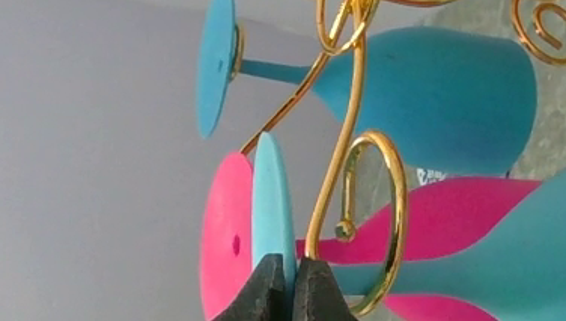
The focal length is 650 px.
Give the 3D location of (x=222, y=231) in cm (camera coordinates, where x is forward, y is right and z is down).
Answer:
(27.5, -2.5, 3.0)

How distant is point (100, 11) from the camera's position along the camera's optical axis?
3.010 feet

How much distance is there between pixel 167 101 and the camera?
3.063ft

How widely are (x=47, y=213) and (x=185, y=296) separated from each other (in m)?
0.213

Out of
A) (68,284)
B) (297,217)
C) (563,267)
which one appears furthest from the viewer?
(297,217)

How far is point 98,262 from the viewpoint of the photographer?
0.882 meters

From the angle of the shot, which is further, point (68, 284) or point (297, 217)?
point (297, 217)

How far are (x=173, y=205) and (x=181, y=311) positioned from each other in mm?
146

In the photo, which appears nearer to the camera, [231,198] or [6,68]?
[231,198]

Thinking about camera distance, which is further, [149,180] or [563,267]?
[149,180]

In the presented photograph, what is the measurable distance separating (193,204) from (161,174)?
61mm

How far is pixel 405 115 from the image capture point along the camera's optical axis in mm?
334

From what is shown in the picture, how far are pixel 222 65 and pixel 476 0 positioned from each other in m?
0.503

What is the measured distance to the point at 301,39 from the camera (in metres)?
1.011

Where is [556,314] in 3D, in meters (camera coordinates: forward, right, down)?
(0.156, 0.068, 0.038)

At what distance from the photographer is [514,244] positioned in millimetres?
161

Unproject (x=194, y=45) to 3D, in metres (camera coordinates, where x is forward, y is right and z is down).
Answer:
(0.953, -0.124, -0.163)

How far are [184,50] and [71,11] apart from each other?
157 mm

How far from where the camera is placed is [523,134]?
1.129 ft

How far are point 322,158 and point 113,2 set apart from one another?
371 millimetres

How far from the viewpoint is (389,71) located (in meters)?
0.332

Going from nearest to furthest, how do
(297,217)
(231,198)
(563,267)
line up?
(563,267) < (231,198) < (297,217)

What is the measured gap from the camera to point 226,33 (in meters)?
0.309
